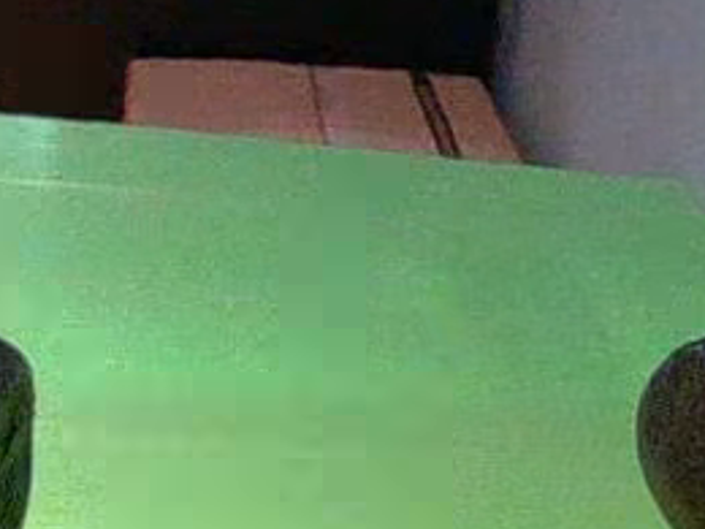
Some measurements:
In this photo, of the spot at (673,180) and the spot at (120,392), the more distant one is the spot at (673,180).
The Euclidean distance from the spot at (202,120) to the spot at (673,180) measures 36 cm.
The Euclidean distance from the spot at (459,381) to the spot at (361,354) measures 4 cm.
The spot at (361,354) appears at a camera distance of 47 cm.
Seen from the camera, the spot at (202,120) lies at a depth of 83 cm.
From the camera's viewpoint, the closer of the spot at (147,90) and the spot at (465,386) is the spot at (465,386).
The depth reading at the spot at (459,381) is 46 cm.
